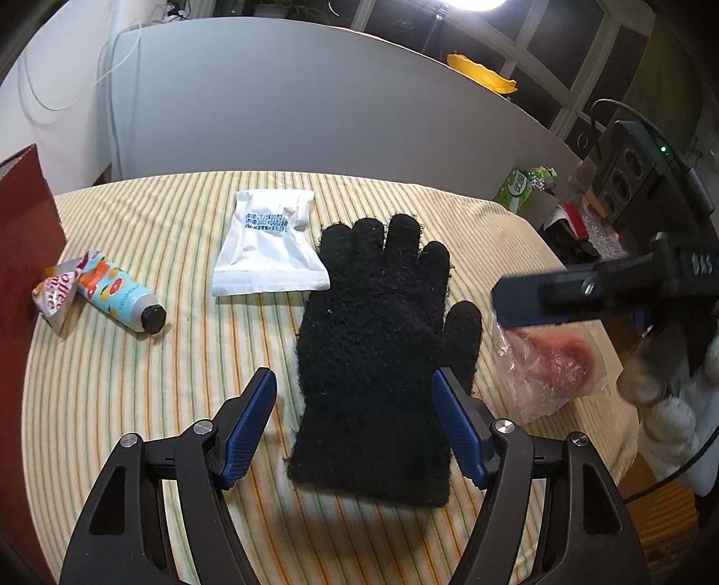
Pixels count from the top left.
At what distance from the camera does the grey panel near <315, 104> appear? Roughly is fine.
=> 471 mm.
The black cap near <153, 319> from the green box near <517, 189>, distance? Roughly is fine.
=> 949 mm.
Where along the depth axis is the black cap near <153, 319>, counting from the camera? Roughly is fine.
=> 121 mm.
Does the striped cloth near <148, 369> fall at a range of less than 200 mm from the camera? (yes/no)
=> Yes.
